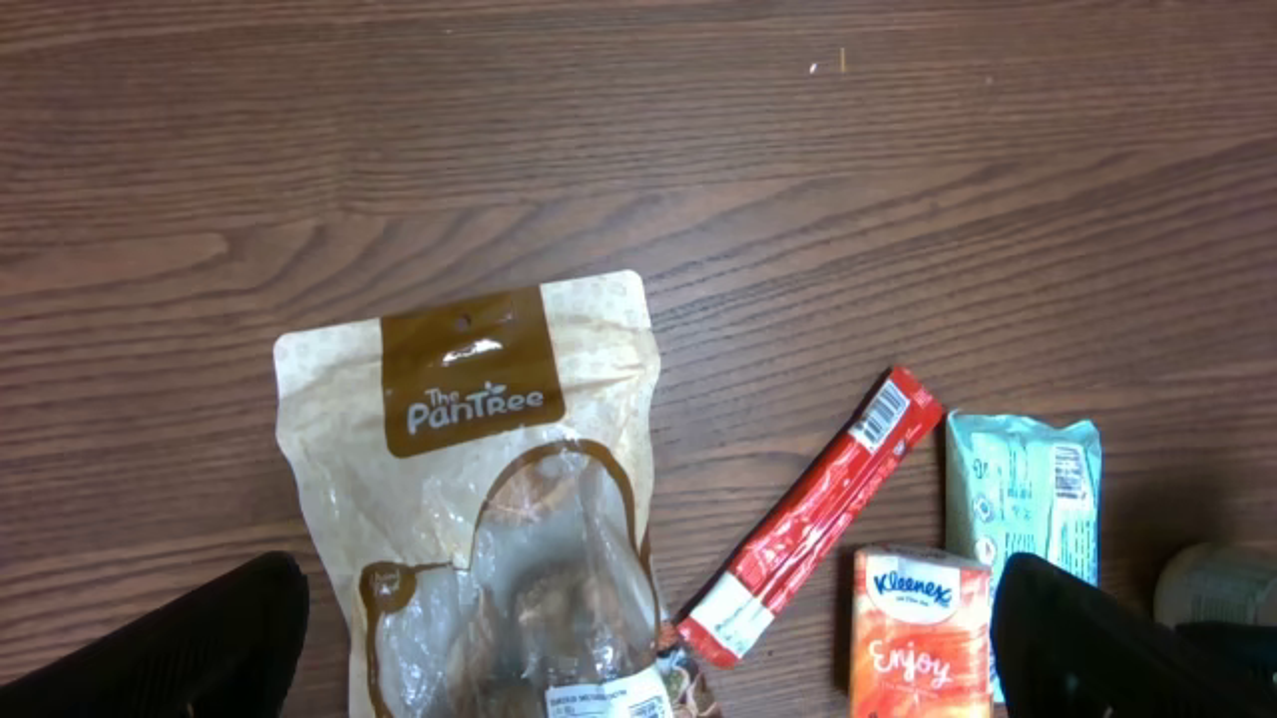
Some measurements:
the red stick packet at [773, 561] measured width ... 0.031 m.
the orange Kleenex pack z distance from camera ... 0.267 m.
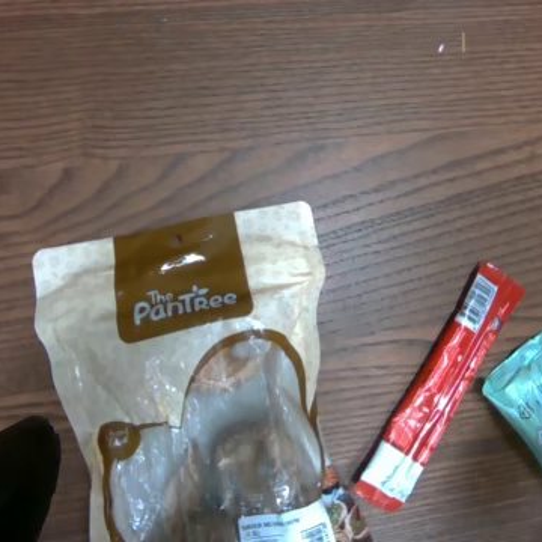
the red stick sachet measured width ... 0.029 m.
the red stick sachet z distance from camera ... 0.287 m.
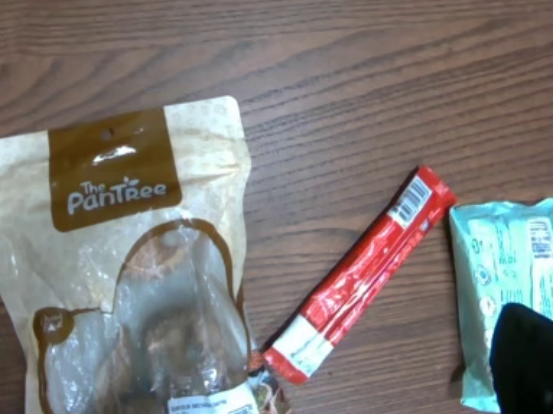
the teal pack z distance from camera ... 0.296 m.
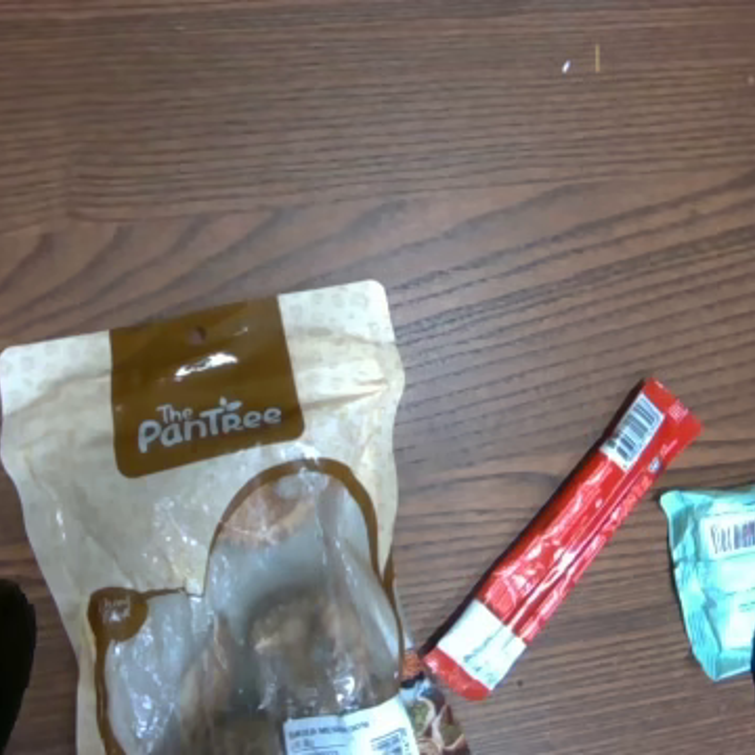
the red stick sachet z distance from camera ... 0.286 m.
